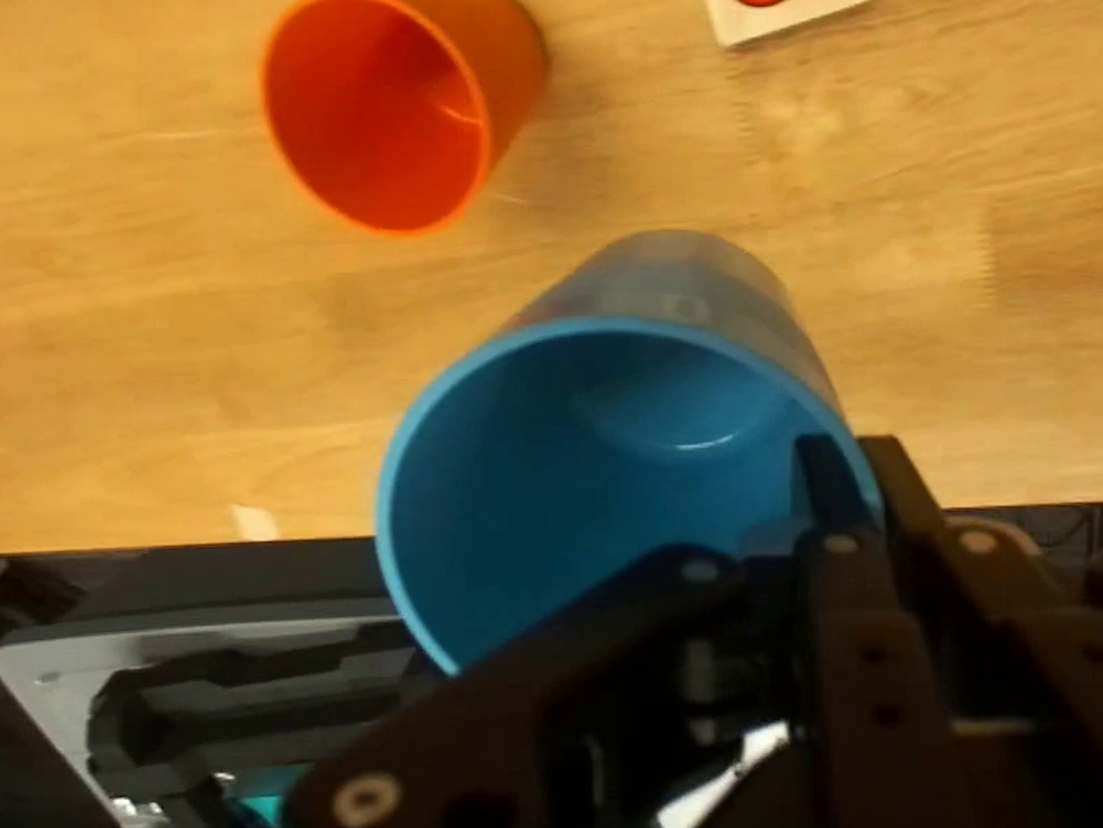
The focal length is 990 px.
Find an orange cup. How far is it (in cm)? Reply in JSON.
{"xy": [402, 65], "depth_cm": 37.4}
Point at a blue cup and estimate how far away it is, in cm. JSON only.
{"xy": [594, 447], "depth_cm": 22.3}
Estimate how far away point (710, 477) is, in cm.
22.5
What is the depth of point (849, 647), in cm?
9.8
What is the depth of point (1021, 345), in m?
0.39
